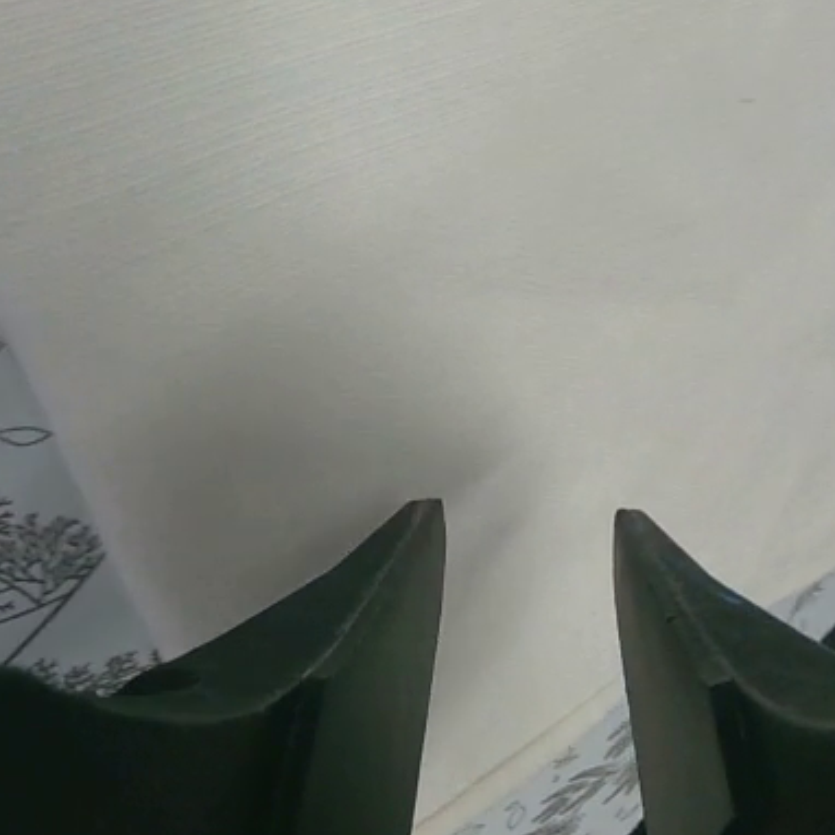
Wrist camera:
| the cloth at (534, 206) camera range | 15.1 cm |
